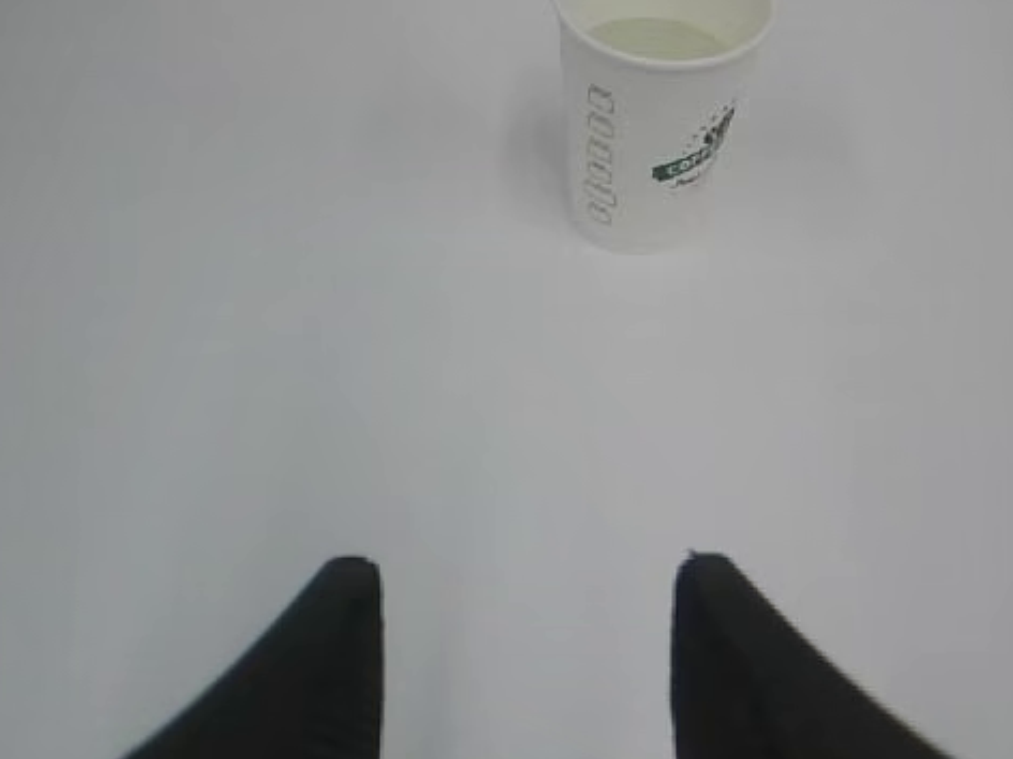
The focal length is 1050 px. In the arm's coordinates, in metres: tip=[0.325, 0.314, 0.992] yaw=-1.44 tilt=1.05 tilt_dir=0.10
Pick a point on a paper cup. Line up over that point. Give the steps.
Paper cup: at (662, 91)
Going straight down, the gripper lands: below the image
Offset right in the image ≈ 0.058 m
Offset up in the image ≈ 0.279 m
Image right, in the arm's axes = (cos(yaw), sin(yaw)) = (cos(-1.44), sin(-1.44)) = (0.130, -0.991)
Image up, in the arm's axes = (-sin(yaw), cos(yaw)) = (0.991, 0.130)
Move = offset right × image right + offset up × image up = 0.058 × (0.130, -0.991) + 0.279 × (0.991, 0.130) = (0.284, -0.021) m
New position = tip + move = (0.325, 0.314) + (0.284, -0.021) = (0.609, 0.293) m
Length of the move = √(0.284² + (-0.021)²) = 0.285 m
Lined up to begin with (within 0.02 m)? 0.285 ≥ 0.02, so no
